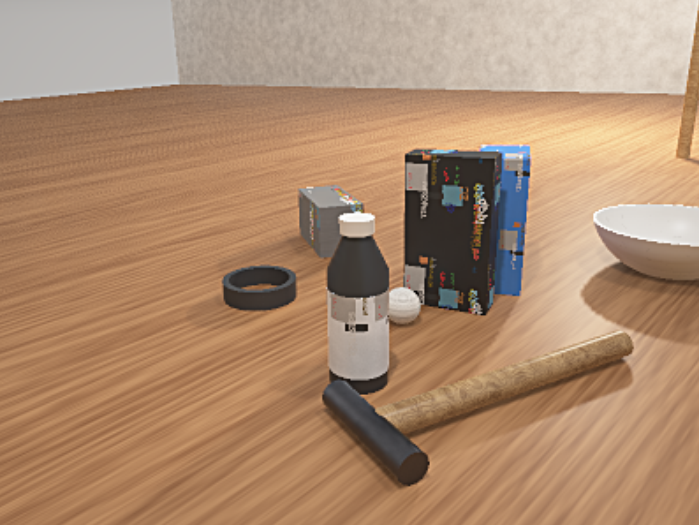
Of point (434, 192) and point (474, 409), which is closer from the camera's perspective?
point (474, 409)

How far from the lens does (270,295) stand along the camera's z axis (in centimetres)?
71.9

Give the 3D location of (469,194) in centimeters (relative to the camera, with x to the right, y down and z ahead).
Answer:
(12.6, -7.3, 67.0)

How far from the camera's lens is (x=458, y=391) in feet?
1.69

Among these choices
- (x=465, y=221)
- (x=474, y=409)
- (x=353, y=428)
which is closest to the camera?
(x=353, y=428)

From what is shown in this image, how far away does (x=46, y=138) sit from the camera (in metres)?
2.21

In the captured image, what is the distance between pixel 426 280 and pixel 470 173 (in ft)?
0.45

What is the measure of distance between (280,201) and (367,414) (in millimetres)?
789

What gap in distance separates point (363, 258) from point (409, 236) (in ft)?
0.67

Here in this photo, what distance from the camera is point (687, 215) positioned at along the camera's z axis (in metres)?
0.89

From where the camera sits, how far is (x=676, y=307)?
2.388 feet

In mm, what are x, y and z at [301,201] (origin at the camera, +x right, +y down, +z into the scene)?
(-76, -97, 967)

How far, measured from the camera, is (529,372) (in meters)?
0.55

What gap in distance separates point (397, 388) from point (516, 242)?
0.879ft

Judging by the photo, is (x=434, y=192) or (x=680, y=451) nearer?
(x=680, y=451)

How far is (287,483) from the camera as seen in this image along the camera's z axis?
44.3 centimetres

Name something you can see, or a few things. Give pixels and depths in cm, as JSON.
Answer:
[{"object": "bowl", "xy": [678, 229], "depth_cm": 89.3}, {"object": "ball", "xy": [404, 305], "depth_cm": 66.7}, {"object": "box", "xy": [451, 228], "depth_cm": 69.0}]

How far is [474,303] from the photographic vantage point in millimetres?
708
